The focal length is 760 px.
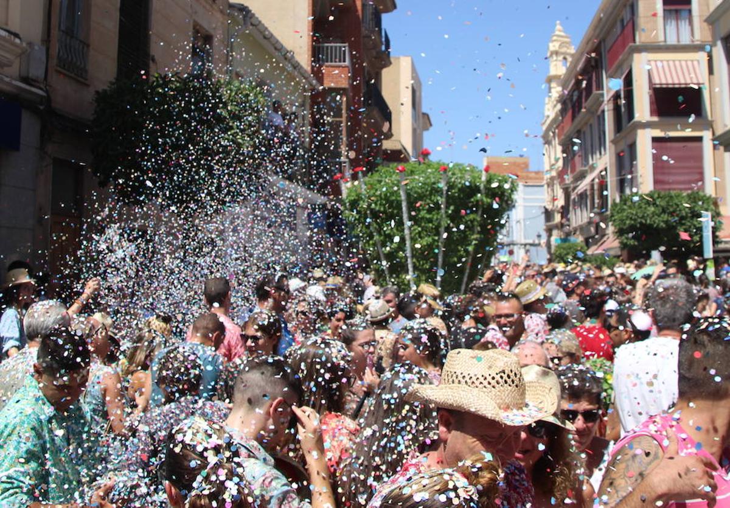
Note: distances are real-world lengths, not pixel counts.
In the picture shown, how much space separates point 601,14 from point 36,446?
1292 inches

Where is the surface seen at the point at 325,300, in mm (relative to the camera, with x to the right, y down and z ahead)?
(-461, 543, 8938)

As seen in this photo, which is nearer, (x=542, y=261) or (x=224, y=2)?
(x=224, y=2)

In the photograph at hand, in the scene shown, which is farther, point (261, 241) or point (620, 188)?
point (620, 188)

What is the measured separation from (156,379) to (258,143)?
379 inches

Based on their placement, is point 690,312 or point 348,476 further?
point 690,312

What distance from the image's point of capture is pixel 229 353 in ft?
16.3

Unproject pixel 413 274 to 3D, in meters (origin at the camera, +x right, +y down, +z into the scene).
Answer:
(0.97, 0.40, 15.14)

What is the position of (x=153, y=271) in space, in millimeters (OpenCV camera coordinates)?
(-2977, 248, 10711)

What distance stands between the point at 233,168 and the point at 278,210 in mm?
5469

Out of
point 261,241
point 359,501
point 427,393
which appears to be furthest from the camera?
point 261,241

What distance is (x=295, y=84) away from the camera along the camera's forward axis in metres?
20.4

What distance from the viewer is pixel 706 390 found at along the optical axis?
7.56 feet

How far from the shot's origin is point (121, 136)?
10.4 meters

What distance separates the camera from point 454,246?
50.5 ft

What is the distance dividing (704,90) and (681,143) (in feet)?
9.74

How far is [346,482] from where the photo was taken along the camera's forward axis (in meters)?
2.75

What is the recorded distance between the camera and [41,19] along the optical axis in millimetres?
10016

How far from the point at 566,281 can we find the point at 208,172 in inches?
205

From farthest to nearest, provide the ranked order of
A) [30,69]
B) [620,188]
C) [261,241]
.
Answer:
[620,188] → [261,241] → [30,69]

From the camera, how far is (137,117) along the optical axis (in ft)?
33.8

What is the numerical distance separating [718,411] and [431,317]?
12.2 feet

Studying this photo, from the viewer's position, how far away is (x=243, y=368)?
281 cm
